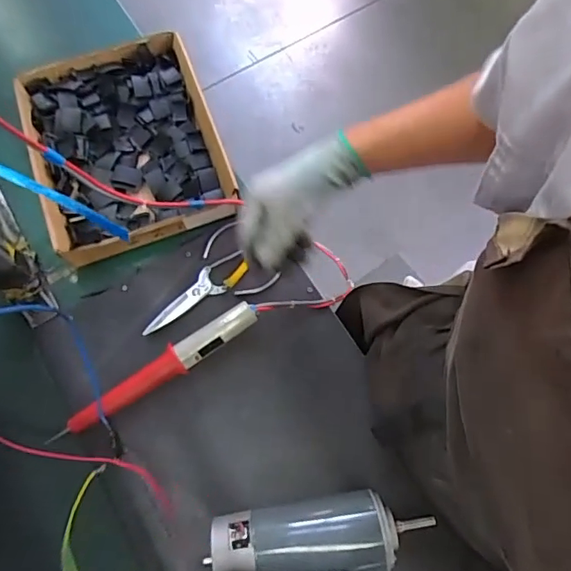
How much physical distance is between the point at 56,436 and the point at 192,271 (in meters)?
0.260

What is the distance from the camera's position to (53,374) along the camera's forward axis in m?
0.631

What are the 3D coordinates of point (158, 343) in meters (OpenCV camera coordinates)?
(-0.161, 0.074, 0.624)

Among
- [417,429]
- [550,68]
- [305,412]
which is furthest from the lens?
[305,412]

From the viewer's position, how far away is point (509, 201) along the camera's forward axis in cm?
26.6

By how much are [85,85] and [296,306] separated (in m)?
0.464

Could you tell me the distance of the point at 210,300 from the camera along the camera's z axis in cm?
64.9

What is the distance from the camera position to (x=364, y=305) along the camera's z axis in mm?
622

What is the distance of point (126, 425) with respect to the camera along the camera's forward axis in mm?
586

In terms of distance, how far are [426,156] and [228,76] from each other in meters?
1.602

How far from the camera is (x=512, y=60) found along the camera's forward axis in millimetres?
221

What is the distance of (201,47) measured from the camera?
73.94 inches

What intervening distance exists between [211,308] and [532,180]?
465mm

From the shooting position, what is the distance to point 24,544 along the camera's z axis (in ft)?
1.887

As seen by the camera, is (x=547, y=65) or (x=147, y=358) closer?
(x=547, y=65)

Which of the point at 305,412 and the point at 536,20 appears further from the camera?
the point at 305,412

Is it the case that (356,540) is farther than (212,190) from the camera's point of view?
No

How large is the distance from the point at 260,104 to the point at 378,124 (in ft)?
4.627

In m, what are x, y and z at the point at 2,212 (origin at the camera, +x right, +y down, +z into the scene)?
(-0.403, -0.105, 0.699)

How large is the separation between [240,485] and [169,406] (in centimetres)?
12.6

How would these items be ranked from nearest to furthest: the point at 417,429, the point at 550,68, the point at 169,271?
the point at 550,68 → the point at 417,429 → the point at 169,271

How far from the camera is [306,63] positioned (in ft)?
5.973

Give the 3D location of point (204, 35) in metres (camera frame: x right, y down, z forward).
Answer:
(-0.312, -0.967, 1.896)
